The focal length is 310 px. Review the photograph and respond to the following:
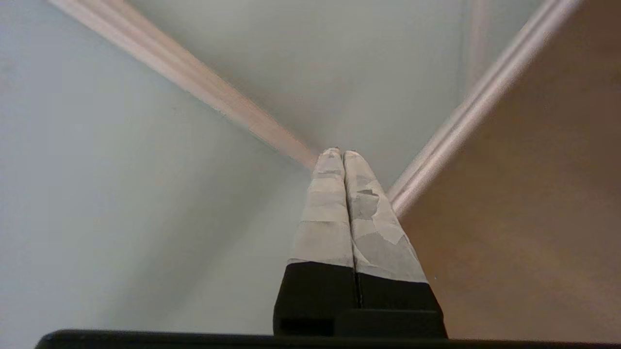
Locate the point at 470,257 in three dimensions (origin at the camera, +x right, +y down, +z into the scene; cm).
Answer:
(42.6, 21.9, 83.1)

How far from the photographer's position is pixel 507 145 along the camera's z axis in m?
0.890

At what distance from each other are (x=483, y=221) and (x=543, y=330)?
0.924ft

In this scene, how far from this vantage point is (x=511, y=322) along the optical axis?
2.487ft

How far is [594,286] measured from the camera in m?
0.728

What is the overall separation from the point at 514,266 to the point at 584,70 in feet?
1.586

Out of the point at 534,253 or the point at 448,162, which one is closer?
the point at 534,253

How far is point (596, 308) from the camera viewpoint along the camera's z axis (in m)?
0.714

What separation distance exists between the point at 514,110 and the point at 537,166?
0.170 meters

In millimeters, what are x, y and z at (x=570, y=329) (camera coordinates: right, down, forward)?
(606, 361, 717)

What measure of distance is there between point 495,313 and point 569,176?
0.409 metres

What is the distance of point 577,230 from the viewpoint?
2.533 ft

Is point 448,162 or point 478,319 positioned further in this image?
point 448,162

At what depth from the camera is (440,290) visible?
83.0cm

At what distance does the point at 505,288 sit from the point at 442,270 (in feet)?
0.503

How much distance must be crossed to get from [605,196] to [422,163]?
1.468ft

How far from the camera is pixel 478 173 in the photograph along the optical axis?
893mm

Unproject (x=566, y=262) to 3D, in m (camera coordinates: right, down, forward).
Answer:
(0.630, 0.216, 0.759)

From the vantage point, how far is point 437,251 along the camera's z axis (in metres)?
0.861

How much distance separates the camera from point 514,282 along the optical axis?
78.2 centimetres
